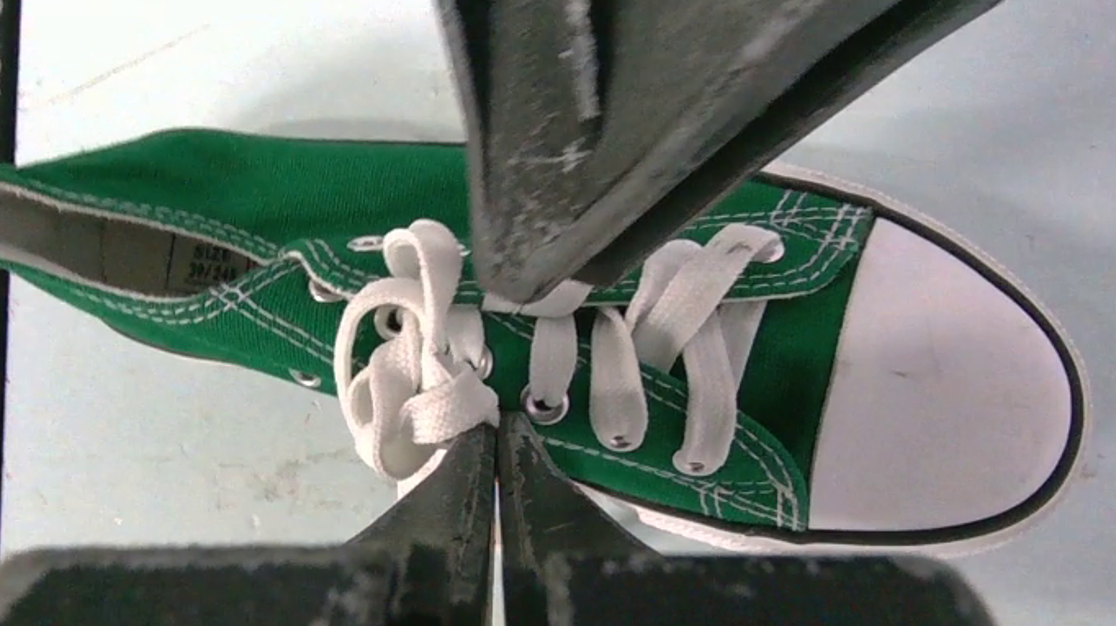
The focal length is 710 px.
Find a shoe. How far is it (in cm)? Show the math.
Position in the image: (807, 391)
Edge pixels: (90, 313), (1083, 380)
Apparent span = √((1083 − 90)² + (380 − 313)²) = 995 px
Actual span ≈ 21.9 cm
Distance = focal length × actual span ÷ apparent span = 710 × 21.9 ÷ 995 = 15.6 cm
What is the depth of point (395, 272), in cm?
14.1
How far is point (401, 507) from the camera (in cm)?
9.5
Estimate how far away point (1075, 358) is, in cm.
14.7
